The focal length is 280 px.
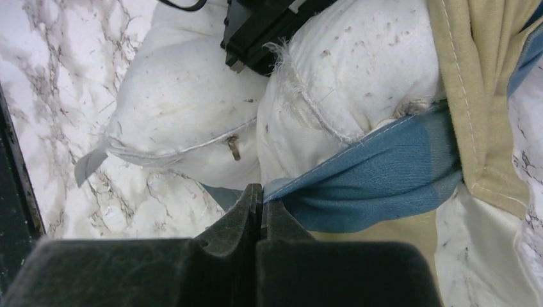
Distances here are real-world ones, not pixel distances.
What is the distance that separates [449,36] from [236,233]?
141mm

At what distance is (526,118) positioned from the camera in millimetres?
264

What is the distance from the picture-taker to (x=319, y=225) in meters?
0.14

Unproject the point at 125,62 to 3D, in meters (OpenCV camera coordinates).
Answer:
(-0.190, -0.119, 0.355)

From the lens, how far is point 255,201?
0.11 meters

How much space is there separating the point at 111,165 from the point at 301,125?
28.9 centimetres

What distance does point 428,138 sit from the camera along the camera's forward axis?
0.496ft

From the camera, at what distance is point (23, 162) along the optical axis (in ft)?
1.18

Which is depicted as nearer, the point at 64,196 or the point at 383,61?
the point at 383,61

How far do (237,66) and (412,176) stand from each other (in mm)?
115

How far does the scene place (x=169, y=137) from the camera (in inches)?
6.95

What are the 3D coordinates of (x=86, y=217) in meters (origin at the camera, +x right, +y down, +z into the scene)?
(-0.225, 0.075, 0.332)

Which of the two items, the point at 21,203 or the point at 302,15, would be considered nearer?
the point at 302,15

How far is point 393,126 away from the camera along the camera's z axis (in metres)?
0.14

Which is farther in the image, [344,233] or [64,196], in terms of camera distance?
[64,196]

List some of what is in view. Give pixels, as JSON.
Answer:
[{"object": "pillowcase", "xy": [384, 185]}]

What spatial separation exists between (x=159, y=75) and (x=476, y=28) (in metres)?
0.19

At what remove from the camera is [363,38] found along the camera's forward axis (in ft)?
0.44
